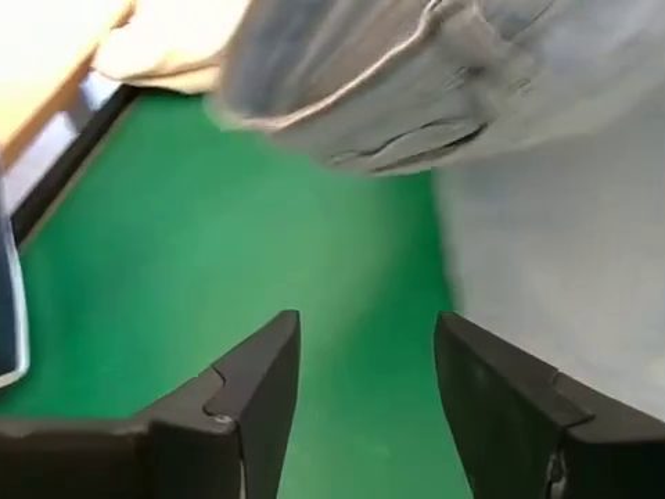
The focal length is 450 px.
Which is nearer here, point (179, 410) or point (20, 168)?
point (179, 410)

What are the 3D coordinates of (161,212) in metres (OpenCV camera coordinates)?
(-0.191, -0.041, 0.491)

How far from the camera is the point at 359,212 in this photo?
49.6 centimetres

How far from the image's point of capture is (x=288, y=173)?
529mm

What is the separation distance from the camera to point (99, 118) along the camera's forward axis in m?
0.580

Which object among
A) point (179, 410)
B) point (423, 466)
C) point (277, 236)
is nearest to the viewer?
point (179, 410)

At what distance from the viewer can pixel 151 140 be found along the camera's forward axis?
1.834 feet

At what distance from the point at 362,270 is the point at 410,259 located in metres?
0.052

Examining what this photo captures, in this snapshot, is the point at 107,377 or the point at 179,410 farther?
the point at 107,377

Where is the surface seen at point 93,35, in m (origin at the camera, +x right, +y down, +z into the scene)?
(-0.360, -0.323, 0.657)

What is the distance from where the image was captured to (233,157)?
545 millimetres

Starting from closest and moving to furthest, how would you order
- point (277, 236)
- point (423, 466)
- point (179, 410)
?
point (179, 410) < point (423, 466) < point (277, 236)

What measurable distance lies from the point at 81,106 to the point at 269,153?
0.278 meters

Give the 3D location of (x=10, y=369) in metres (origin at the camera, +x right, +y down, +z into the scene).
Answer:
(-0.265, 0.099, 0.353)

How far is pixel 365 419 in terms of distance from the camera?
1.202 ft

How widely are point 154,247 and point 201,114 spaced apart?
0.219 m

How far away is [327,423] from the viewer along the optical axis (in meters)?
0.363

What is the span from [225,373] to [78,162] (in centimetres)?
56.2

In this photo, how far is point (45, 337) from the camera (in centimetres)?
40.3

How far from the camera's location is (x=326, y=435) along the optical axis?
1.175 ft

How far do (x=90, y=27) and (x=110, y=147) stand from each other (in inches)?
10.52

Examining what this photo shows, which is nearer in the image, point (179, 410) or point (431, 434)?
point (179, 410)
